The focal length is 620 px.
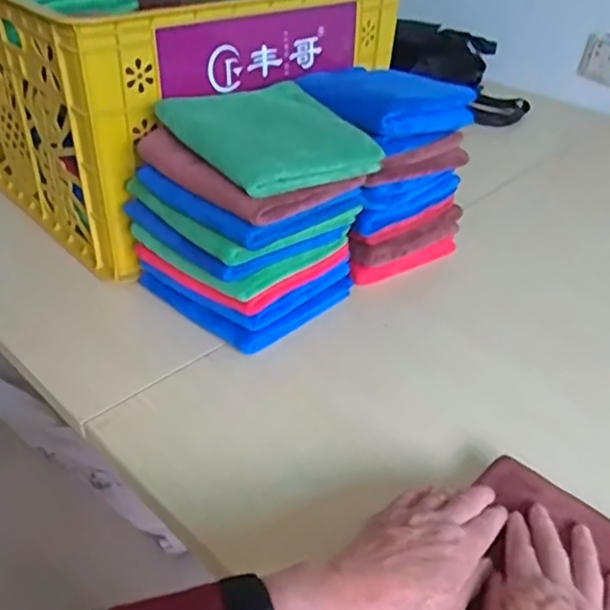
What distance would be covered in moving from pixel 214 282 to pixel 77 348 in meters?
0.300

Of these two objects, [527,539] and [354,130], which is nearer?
[527,539]

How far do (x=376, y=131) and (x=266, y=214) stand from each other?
0.559 ft

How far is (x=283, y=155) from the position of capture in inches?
22.35

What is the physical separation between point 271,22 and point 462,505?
56.4 centimetres

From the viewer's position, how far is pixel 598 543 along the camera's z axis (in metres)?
0.447

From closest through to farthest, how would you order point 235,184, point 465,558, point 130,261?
point 465,558 < point 235,184 < point 130,261

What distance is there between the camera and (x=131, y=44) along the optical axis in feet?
2.020

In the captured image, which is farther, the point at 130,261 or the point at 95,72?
the point at 130,261

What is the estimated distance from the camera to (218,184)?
555 mm

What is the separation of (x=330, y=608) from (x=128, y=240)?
500mm

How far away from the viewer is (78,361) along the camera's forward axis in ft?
2.647

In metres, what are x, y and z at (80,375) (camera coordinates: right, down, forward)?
(-0.292, 0.092, 0.813)

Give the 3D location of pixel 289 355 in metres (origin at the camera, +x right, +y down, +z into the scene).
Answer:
(-0.017, 0.056, 0.686)

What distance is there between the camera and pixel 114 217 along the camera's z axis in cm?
70.1

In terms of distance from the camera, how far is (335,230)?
2.117 ft

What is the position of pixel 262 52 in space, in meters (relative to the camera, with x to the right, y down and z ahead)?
(-0.049, -0.291, 0.718)

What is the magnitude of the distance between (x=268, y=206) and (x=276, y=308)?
0.480 feet

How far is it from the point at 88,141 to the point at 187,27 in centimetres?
15.8

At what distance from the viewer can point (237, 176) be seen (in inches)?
20.30

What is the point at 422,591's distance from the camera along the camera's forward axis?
1.194ft

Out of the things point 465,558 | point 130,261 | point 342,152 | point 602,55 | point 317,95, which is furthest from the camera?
point 602,55
